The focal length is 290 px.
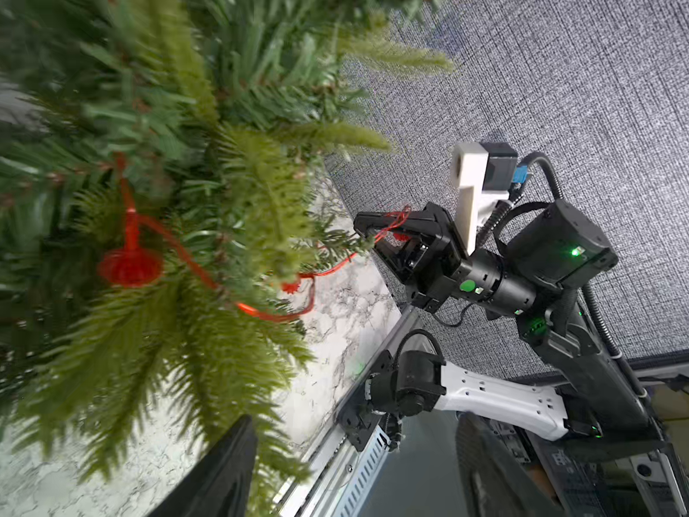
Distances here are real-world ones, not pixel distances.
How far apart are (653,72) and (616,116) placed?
0.226 ft

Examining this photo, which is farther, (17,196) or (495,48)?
(495,48)

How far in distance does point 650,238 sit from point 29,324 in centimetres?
80.5

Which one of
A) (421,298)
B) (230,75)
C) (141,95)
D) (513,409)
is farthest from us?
(513,409)

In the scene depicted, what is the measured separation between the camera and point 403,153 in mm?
693

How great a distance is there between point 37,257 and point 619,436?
1.901 ft

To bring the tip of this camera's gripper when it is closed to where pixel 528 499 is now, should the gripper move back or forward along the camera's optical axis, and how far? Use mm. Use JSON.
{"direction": "back", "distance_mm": 45}

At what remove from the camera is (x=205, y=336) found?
0.405 feet

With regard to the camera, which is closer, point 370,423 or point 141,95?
point 141,95

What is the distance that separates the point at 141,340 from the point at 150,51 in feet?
0.319

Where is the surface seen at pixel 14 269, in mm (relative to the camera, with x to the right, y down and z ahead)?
(-127, 4, 115)

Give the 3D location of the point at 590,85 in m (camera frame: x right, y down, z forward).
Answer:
(0.432, -0.285, 0.502)

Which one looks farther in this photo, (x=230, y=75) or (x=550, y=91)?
(x=550, y=91)

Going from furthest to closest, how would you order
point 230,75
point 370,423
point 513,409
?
point 370,423 → point 513,409 → point 230,75

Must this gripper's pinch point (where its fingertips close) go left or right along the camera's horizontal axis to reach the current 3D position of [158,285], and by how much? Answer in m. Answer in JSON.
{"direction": "left", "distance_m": 0.081}

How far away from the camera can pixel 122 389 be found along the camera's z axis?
11.5cm

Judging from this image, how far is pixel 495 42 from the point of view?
54.9 cm

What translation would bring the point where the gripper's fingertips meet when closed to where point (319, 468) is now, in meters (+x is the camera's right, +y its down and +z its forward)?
(-0.038, 0.237, 0.326)

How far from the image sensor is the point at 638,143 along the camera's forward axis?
49.3 cm

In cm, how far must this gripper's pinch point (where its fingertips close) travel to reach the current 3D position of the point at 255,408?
3.9

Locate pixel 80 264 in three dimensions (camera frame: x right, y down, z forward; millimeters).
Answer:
(-113, 2, 127)

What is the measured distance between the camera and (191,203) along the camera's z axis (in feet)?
0.382

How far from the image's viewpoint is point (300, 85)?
0.121m

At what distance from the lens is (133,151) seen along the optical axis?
93 millimetres

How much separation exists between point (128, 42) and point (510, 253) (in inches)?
12.18

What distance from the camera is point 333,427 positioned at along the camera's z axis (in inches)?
18.40
